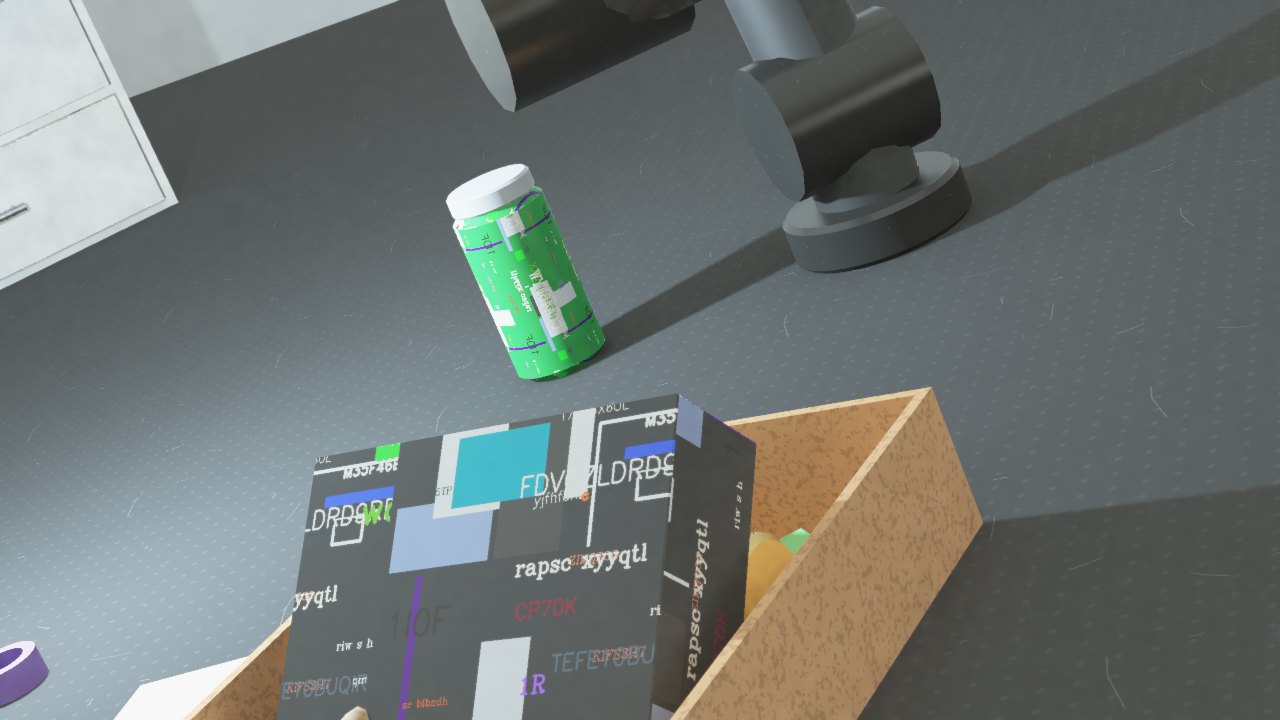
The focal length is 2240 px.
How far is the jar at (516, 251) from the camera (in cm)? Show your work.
Actual span: about 14.9 cm
Endpoints: (483, 174), (568, 373)
Apparent span = sqrt((568 - 483)^2 + (373 - 174)^2) = 216 px
Distance from the camera = focal length * actual span / apparent span = 2240 * 14.9 / 216 = 154.5 cm
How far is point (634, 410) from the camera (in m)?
0.966
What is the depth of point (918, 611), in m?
1.017
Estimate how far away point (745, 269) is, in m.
1.625
